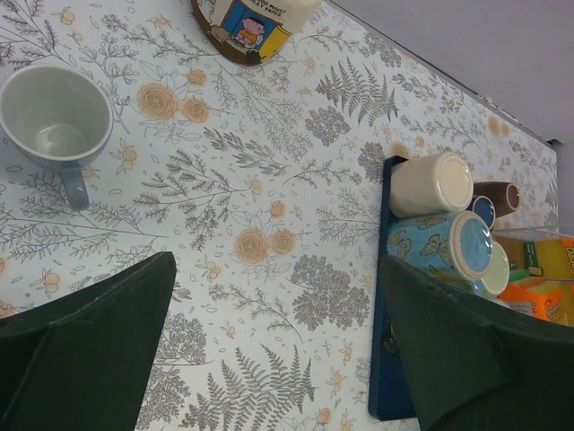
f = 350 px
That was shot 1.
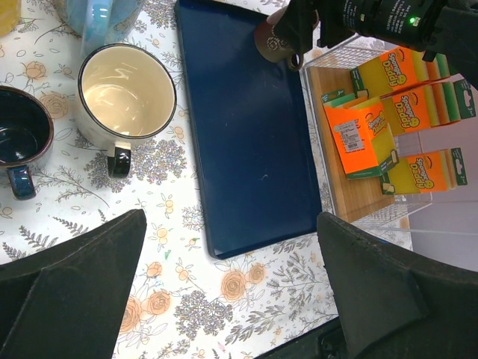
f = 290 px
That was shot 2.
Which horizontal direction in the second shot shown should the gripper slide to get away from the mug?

right

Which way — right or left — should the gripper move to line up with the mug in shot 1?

left

